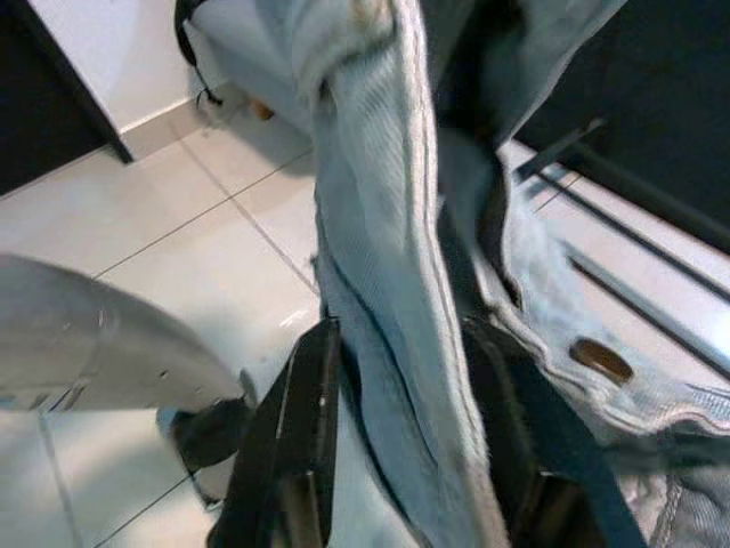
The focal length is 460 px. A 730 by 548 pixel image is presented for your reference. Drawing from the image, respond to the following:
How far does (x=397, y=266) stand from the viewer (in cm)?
7.2

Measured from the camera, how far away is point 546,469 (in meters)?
0.063

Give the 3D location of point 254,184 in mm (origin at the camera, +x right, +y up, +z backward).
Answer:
(-276, 213, -1169)

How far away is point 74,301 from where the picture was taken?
0.892 feet

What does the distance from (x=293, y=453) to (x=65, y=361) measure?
25.7 centimetres

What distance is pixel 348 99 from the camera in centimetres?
7.1

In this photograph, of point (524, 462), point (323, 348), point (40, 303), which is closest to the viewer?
point (524, 462)

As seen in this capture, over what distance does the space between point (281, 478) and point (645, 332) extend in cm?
85.6

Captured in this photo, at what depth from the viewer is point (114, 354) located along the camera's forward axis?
0.967 ft

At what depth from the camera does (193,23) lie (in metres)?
1.191

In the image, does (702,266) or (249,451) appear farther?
(702,266)

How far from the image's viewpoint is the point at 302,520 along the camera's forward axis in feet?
0.222

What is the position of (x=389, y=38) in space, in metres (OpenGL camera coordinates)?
(0.004, 0.033, -0.065)

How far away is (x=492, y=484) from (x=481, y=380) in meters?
0.016

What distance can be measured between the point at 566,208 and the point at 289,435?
3.168 ft

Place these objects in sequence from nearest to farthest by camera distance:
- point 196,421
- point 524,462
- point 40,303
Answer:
point 524,462
point 40,303
point 196,421

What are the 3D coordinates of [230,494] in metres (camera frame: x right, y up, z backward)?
(-0.019, -0.033, -0.067)

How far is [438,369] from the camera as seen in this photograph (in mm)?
72

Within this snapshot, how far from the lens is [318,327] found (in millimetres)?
106

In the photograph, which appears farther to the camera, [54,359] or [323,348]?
[54,359]

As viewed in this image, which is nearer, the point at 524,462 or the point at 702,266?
the point at 524,462

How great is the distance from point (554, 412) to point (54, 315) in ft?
0.902

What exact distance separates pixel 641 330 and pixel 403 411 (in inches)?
32.22
